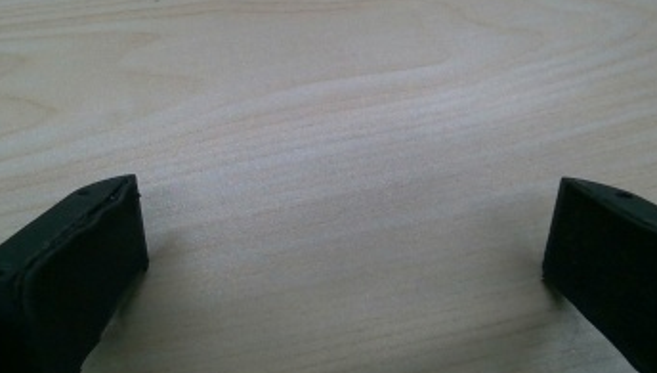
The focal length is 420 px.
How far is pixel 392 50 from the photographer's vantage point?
125 millimetres

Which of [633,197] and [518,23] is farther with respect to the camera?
[518,23]

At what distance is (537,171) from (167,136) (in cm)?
9.8

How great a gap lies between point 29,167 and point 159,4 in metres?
0.064

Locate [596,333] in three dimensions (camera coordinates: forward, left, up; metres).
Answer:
(0.093, -0.058, -0.032)

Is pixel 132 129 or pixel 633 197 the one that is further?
pixel 132 129

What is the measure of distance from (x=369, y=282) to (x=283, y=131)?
45 mm

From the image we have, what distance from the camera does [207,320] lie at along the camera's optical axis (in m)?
0.091

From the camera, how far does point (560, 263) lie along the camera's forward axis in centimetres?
8.4

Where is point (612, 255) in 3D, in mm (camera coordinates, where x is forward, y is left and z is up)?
(74, -49, -12)

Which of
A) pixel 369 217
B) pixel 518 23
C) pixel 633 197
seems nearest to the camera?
pixel 633 197

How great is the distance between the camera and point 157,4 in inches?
5.10

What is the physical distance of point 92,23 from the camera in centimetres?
12.6

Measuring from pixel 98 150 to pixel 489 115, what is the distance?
0.351 feet

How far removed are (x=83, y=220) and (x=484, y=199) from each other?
3.47 inches

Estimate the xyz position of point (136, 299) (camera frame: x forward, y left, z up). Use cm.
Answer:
(9.2, 4.4, -2.6)

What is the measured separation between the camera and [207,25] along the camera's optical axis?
0.416ft

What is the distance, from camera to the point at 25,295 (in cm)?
5.1

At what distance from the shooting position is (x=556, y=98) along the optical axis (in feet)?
0.392

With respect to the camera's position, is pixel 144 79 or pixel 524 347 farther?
pixel 144 79

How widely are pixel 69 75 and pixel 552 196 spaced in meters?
0.138

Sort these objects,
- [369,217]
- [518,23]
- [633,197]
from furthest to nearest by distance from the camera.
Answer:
[518,23]
[369,217]
[633,197]

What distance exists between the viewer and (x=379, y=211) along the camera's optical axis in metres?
0.103
